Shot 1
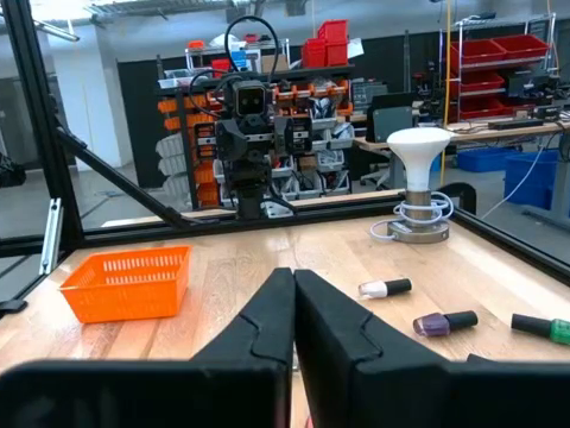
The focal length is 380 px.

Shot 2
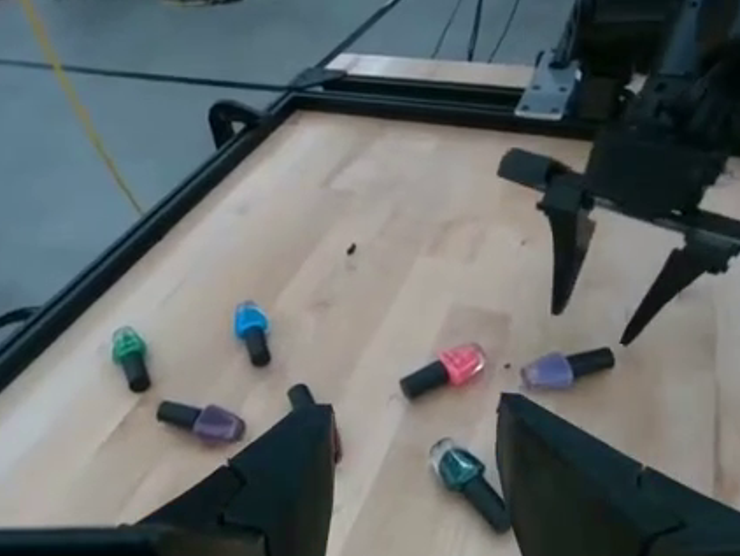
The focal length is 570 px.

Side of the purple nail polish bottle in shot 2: left.
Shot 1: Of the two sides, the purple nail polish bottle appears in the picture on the right.
